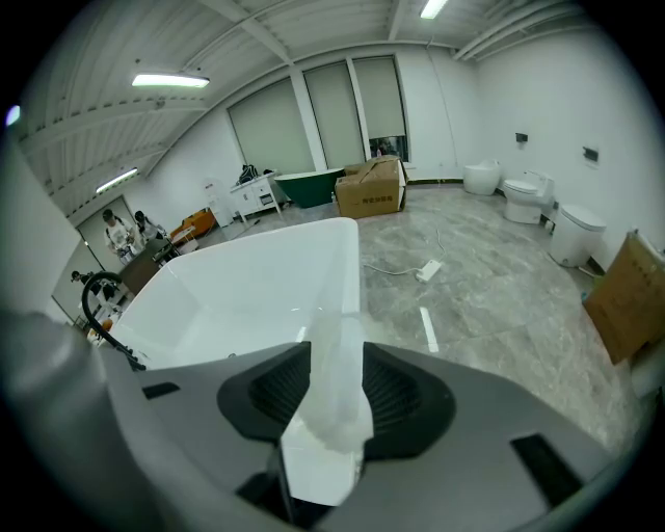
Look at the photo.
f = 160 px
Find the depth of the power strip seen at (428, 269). Close to 104 centimeters.
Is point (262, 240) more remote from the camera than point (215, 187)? no
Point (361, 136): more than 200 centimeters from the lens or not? yes
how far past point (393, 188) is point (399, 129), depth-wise Point (399, 129) is 60 centimeters farther back.
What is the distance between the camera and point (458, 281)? Maybe 92 centimeters.
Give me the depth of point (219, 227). About 370 centimeters.
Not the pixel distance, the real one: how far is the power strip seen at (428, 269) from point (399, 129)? Roughly 289 centimeters in a straight line.
